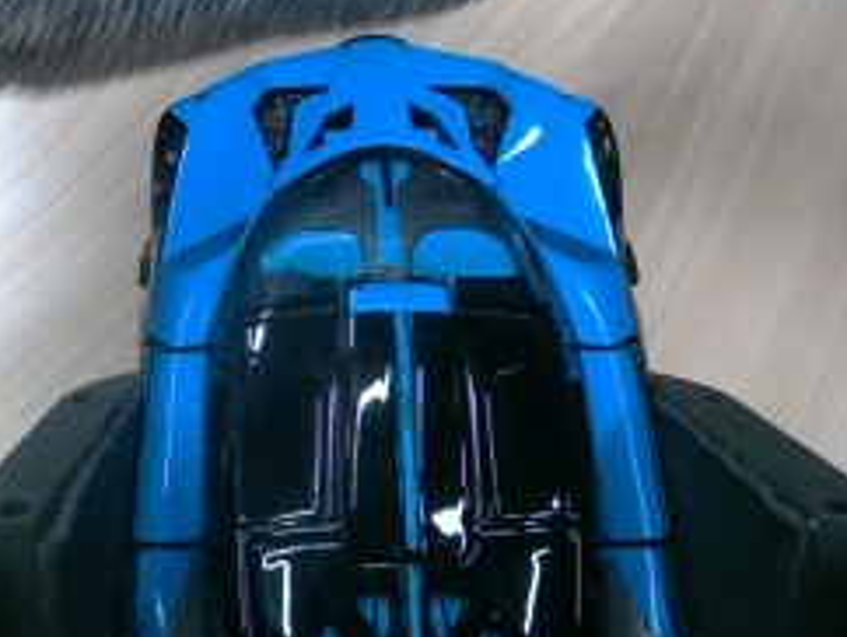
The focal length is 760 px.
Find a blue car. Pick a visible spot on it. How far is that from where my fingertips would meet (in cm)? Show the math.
Where the fingertips would meet: pixel (380, 425), depth ≈ 11.4 cm
Blue car: pixel (400, 628), depth ≈ 7.3 cm
Ahead = object depth - fingertip depth = 7.3 - 11.4 = -4.1 cm
Right of the fingertips ≈ -0.1 cm
Down from the fingertips ≈ 1.7 cm
Straight-line distance = sqrt(ahead^2 + right^2 + down^2) = sqrt((-4.1)^2 + (-0.1)^2 + 1.7^2) = 4.4 cm
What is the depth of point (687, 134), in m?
0.237
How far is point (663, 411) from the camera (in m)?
0.083
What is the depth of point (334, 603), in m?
0.074
